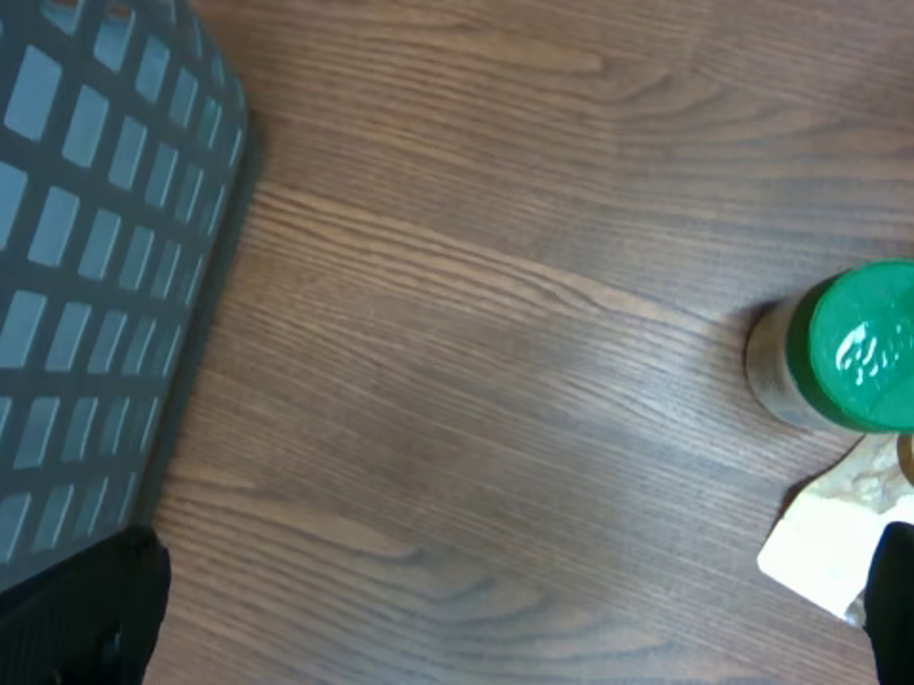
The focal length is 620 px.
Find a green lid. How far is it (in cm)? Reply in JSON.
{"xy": [890, 341], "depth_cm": 22.7}
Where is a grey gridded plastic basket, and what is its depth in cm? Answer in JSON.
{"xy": [69, 187], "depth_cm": 20.6}
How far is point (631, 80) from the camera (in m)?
0.339
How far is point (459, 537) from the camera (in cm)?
31.9
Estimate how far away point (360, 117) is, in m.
0.352
